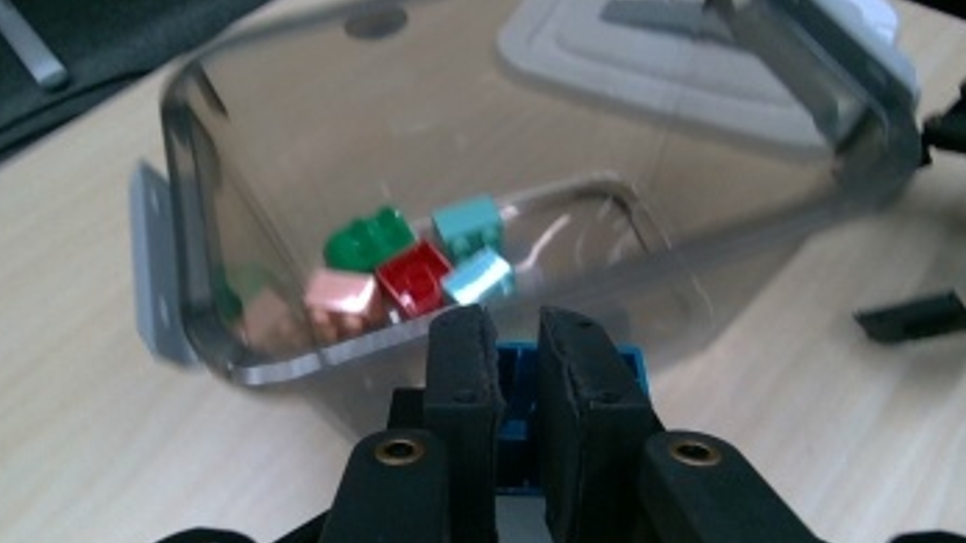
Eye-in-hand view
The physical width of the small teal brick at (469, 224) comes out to 3.1 cm.
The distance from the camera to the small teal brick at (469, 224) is 30.3 cm.
